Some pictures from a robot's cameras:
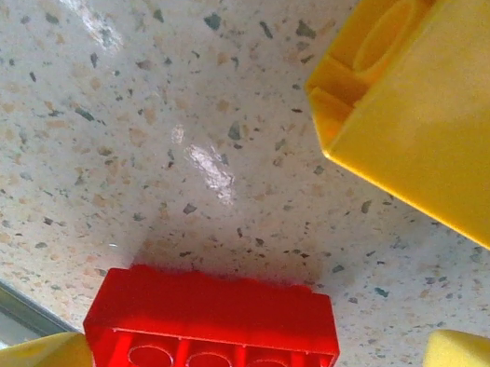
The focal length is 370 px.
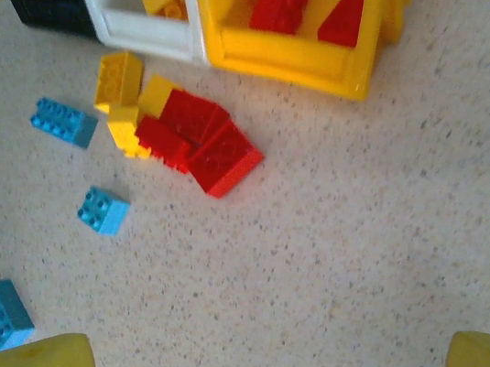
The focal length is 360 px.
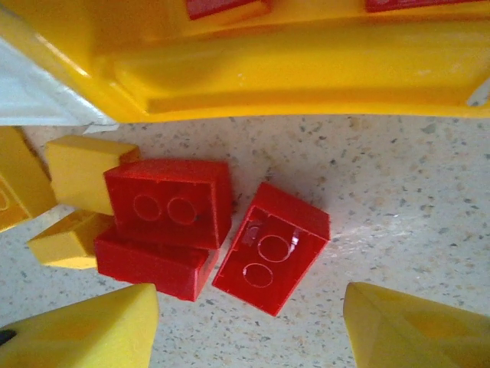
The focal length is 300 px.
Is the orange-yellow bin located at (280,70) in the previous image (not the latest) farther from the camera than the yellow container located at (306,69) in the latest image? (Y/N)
Y.
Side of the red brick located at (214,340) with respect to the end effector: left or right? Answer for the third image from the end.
left
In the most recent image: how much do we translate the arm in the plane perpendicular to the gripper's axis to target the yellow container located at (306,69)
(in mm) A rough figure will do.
13 to the right, 66 up
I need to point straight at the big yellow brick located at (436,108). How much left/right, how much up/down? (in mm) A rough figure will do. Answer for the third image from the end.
23 to the right, 64 up
